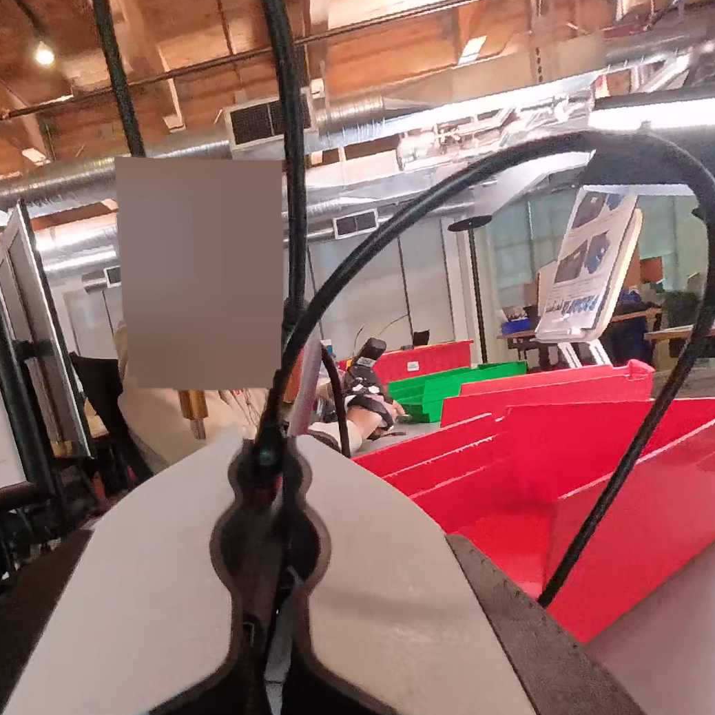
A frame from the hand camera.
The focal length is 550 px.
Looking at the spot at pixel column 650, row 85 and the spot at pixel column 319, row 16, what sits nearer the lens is the spot at pixel column 319, row 16.
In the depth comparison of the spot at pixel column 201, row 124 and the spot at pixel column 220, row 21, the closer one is the spot at pixel column 220, row 21.
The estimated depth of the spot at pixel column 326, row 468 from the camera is 0.11 metres.
